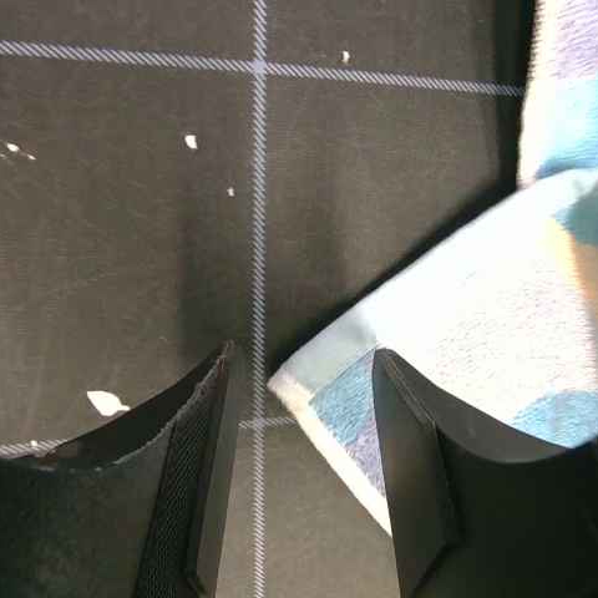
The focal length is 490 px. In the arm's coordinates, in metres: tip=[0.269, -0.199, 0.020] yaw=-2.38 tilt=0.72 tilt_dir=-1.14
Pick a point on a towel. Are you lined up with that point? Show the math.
Towel: at (561, 314)
Where the gripper would land if it went straight down: (300, 355)
Error right in the image ≈ 0.092 m
Error up in the image ≈ 0.009 m
Image right, in the arm's axes = (cos(yaw), sin(yaw)) = (cos(-2.38), sin(-2.38)) = (-0.724, -0.690)
Image up, in the arm's axes = (-sin(yaw), cos(yaw)) = (0.690, -0.724)
Move = error right × image right + error up × image up = 0.092 × (-0.724, -0.690) + 0.009 × (0.690, -0.724) = (-0.060, -0.070) m
Goal = tip + move = (0.269, -0.199) + (-0.060, -0.070) = (0.209, -0.269) m
Distance to move = √((-0.060)² + (-0.070)²) = 0.092 m
Lined up (within 0.02 m)? 0.092 ≥ 0.02, so no
